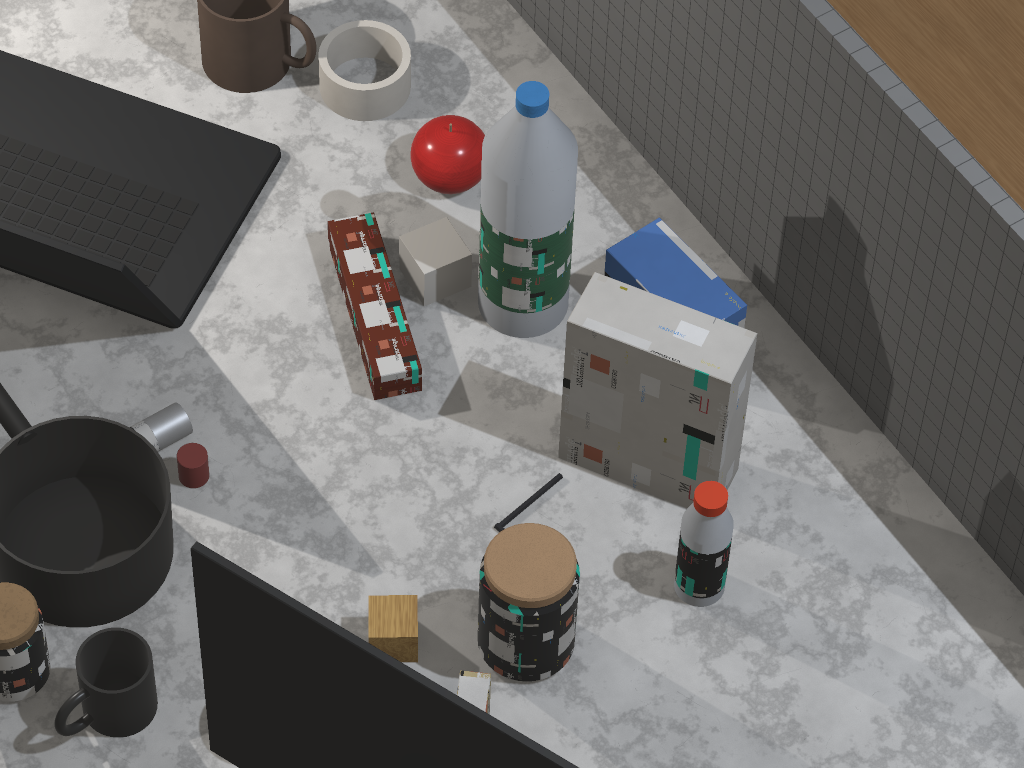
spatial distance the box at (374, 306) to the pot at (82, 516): 0.3m
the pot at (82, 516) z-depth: 3.1m
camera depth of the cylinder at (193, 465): 3.1m
